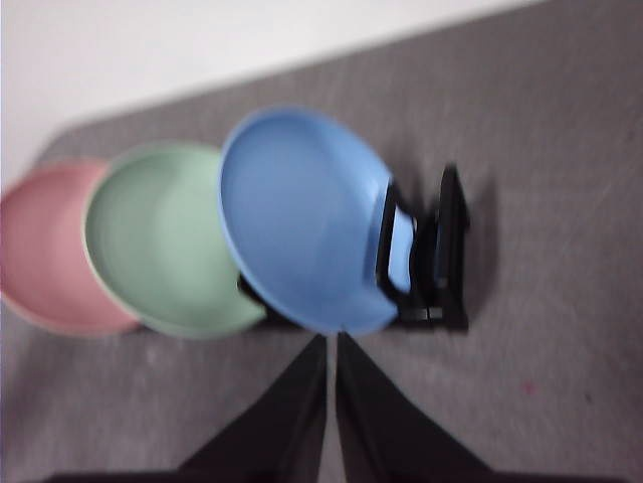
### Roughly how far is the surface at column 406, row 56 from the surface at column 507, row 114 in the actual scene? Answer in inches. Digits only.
7.9

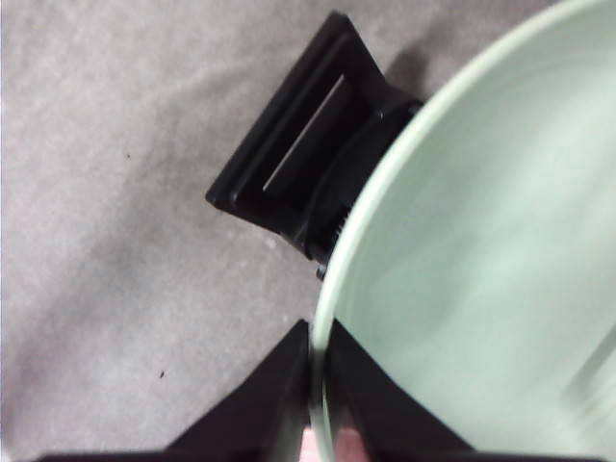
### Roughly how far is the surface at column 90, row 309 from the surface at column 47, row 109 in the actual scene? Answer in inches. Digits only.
7.9

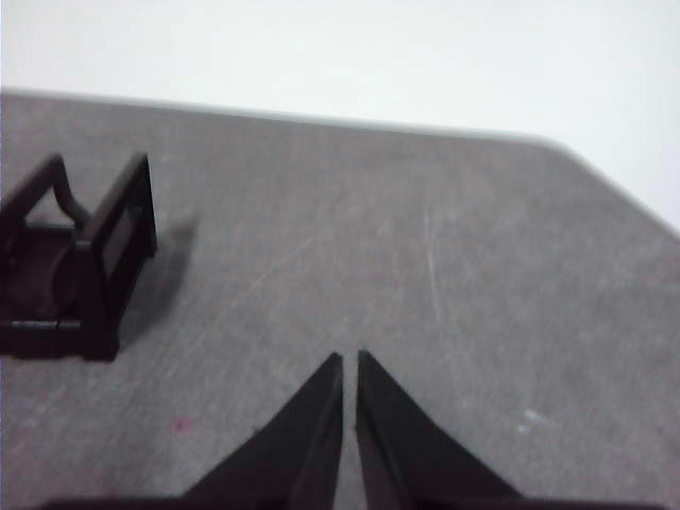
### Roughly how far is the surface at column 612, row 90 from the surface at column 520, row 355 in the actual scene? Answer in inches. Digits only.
22.6

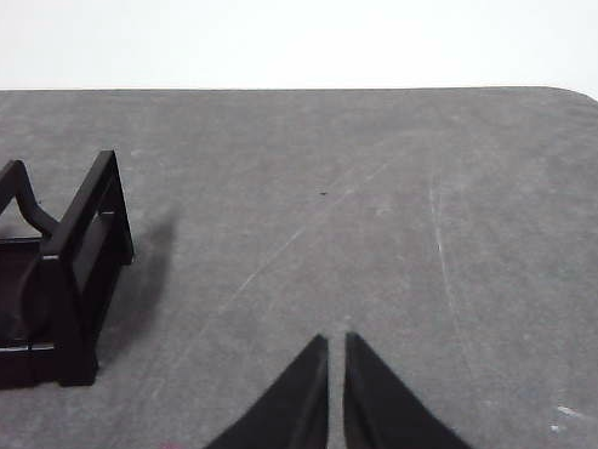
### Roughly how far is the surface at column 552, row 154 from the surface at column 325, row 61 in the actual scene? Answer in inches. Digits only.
11.9

